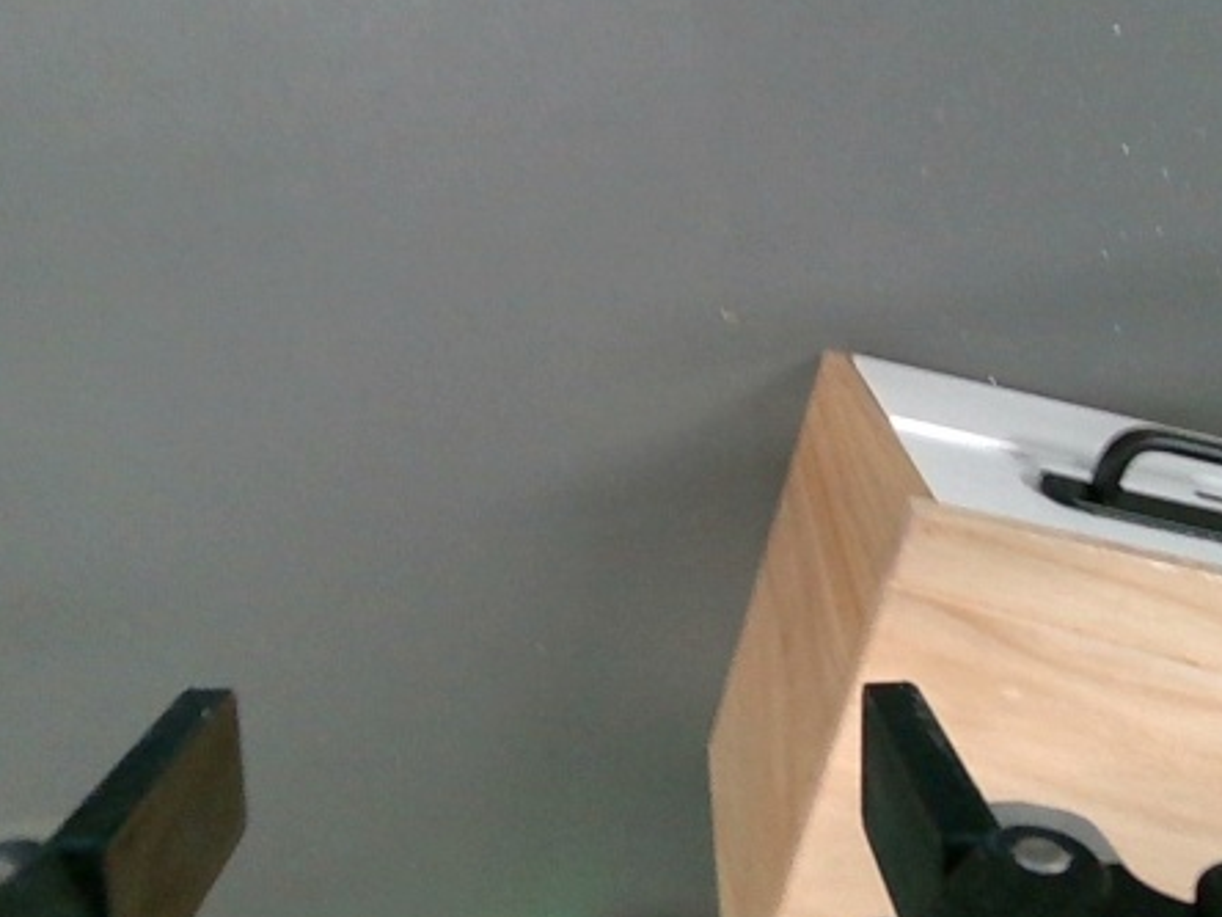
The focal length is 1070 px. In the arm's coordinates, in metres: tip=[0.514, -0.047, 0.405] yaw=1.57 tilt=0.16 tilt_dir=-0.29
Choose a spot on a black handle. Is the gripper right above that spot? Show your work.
Black handle: pixel (1099, 494)
Spot straight below the gripper: (637, 283)
Error right in the image ≈ 0.185 m
Error up in the image ≈ -0.058 m
Image right, in the arm's axes = (cos(yaw), sin(yaw)) = (cos(1.57), sin(1.57)) = (0.001, 1.000)
Image up, in the arm's axes = (-sin(yaw), cos(yaw)) = (-1.000, 0.001)
Move = error right * image right + error up * image up = 0.185 * (0.001, 1.000) + (-0.058) * (-1.000, 0.001) = (0.058, 0.185) m
New position = tip + move = (0.514, -0.047) + (0.058, 0.185) = (0.572, 0.138) m
Distance to move = sqrt(0.058^2 + 0.185^2) = 0.194 m
Lined up (within 0.02 m)? 0.194 >= 0.02, so no
